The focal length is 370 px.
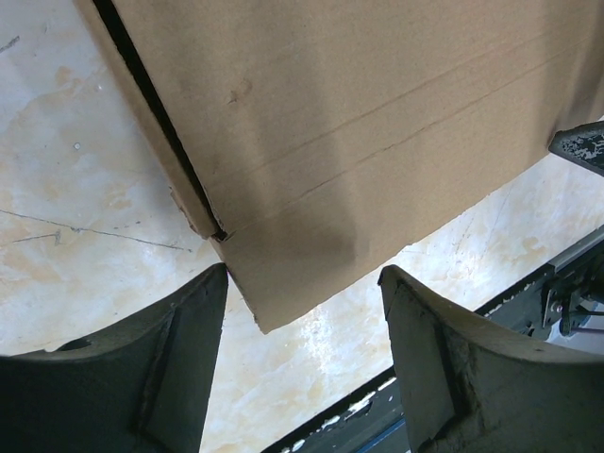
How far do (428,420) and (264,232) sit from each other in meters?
0.077

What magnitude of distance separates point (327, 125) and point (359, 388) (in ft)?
0.820

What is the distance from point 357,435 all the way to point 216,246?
27.9 centimetres

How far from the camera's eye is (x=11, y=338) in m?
0.160

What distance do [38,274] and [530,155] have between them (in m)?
0.246

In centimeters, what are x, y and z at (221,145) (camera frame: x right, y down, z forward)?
(-2.6, -2.5, 11.1)

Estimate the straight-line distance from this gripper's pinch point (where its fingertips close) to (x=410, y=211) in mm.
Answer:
55

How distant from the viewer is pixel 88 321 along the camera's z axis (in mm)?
174

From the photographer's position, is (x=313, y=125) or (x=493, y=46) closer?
(x=313, y=125)

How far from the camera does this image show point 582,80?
193 millimetres

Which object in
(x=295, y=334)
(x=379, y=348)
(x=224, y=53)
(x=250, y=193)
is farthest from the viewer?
(x=379, y=348)

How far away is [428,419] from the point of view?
0.312ft

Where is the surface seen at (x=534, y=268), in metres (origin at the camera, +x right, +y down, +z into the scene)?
(0.241, 0.044, 0.386)

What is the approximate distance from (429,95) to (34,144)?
6.03 inches

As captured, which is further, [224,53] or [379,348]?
[379,348]

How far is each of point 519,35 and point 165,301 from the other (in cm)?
17.3

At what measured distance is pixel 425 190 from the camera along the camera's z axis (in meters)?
0.164

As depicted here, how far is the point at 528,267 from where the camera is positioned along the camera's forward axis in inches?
14.86

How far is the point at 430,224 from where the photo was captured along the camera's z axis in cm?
17.7

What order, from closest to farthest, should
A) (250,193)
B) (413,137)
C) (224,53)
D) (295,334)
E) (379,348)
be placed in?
(224,53) → (250,193) → (413,137) → (295,334) → (379,348)

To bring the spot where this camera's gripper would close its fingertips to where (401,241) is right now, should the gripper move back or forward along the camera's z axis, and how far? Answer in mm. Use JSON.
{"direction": "forward", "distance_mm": 22}

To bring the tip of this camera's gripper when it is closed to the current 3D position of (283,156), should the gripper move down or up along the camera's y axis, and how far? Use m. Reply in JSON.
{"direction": "up", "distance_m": 0.043}

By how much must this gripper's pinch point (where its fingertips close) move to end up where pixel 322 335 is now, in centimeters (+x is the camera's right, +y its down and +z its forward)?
(1.0, 5.7, 11.0)

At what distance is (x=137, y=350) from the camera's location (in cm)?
7.2

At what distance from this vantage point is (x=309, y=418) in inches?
11.32

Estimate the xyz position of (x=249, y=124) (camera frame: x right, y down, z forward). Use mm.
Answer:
(-18, -31, 113)
